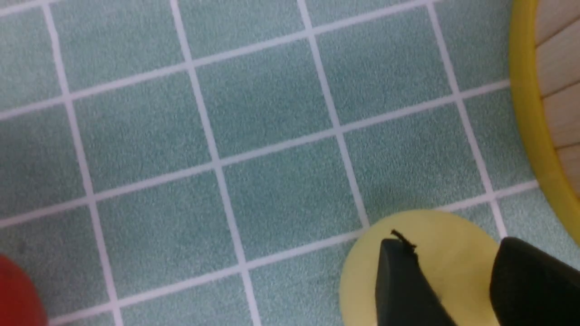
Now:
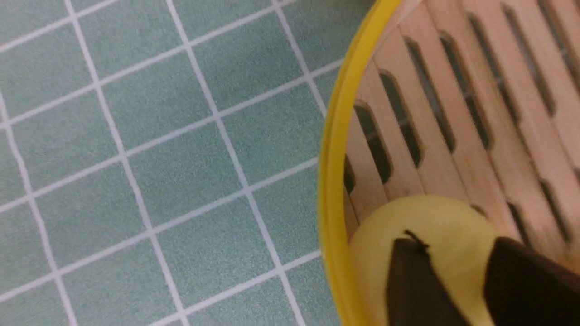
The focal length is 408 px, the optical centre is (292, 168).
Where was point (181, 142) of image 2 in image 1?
out of view
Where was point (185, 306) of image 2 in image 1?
[338, 123]
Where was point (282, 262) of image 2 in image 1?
[457, 90]
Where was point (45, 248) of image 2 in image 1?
[177, 36]
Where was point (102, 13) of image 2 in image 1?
out of view
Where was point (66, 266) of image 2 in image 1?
[201, 60]
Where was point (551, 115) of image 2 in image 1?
out of view
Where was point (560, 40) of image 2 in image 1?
out of view
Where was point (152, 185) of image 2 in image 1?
out of view
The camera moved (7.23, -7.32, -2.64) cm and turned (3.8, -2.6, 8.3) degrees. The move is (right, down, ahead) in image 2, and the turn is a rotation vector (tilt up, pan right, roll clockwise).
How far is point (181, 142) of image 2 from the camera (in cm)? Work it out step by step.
Match in image 1: out of view, so can't triangulate
Depth ≈ 19.9 cm
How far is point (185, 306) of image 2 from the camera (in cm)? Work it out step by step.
Match in image 1: (338, 123)
Lens distortion: small
With the camera's turn undone = (338, 123) rotated by (-3.8, 2.6, -8.3) degrees = (351, 142)
Disparity in x = 351 − 185 = 166 px
Pixels from centre = 351 − 292 = 59 px
Depth = (focal length × move right − pixels from centre × move ahead) / disparity = (408 × 7.23 − 59 × (-2.64)) / 166 = (2949.84 − (-155.76)) / 166 = 3105.6 / 166 = 18.7 cm
